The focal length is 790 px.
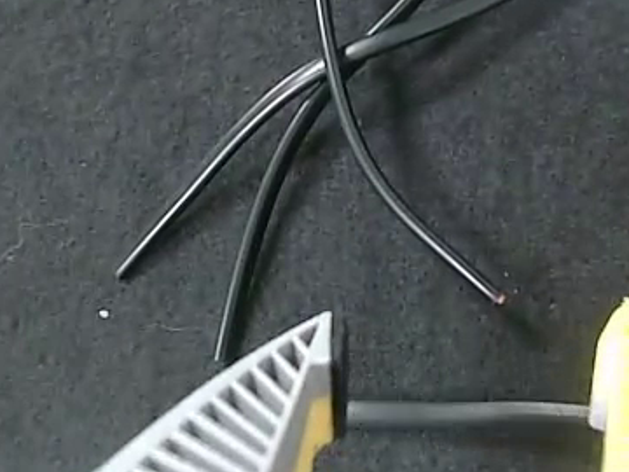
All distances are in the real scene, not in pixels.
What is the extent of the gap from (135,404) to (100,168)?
62mm

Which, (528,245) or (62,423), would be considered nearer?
(528,245)

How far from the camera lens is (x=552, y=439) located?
0.494 ft

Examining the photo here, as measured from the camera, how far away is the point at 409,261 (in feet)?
0.56

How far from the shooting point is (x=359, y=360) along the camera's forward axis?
169 mm

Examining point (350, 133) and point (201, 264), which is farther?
point (201, 264)

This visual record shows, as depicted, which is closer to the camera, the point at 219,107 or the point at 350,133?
the point at 350,133

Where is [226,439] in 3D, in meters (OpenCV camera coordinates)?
(-0.010, 0.024, 0.098)

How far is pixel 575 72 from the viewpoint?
0.17 m

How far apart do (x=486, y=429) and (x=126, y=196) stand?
10.6cm

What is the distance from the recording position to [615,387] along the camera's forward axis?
0.10 meters

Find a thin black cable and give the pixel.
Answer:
(467,409)

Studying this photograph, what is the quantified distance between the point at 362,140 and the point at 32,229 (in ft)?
0.32

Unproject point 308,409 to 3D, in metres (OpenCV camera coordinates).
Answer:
(-0.001, 0.023, 0.108)

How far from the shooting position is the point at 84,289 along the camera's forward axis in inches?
7.91

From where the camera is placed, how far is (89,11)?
22.8cm

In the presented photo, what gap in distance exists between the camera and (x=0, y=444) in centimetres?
19.7

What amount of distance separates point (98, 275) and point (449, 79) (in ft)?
0.32
